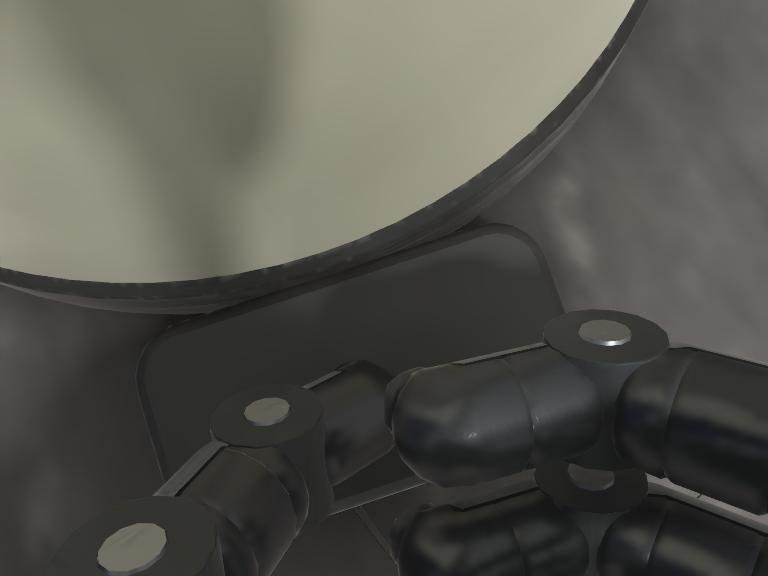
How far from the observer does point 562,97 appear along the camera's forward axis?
0.142m

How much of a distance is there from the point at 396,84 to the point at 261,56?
0.072 feet

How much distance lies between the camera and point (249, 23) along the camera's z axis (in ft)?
0.201

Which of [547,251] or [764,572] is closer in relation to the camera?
[764,572]

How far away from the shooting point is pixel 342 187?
10.9 cm

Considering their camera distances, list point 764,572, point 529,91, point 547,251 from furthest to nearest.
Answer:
point 547,251 → point 529,91 → point 764,572

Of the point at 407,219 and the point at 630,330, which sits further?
the point at 407,219

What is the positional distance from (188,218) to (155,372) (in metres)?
0.055

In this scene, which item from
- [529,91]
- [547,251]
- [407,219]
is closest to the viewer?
[529,91]

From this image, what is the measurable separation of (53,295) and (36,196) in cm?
6.8

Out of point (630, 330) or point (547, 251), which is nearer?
point (630, 330)

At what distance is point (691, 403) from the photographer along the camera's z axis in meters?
0.077

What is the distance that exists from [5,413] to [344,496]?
0.086m

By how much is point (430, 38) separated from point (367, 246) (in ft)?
0.223

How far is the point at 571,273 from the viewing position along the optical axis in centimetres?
16.5

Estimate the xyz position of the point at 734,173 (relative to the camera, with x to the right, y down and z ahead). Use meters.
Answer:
(0.087, -0.029, 0.168)

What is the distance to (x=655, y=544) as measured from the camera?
88 millimetres

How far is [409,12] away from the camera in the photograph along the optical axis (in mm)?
70

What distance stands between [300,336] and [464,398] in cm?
7.2

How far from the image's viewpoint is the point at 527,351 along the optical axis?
87 mm

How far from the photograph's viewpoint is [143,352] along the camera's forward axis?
0.481 feet

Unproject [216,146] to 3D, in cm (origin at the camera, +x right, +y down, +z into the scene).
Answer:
(-2.0, -1.7, 8.2)

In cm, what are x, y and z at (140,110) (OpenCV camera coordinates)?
(-2.5, -1.8, 7.0)
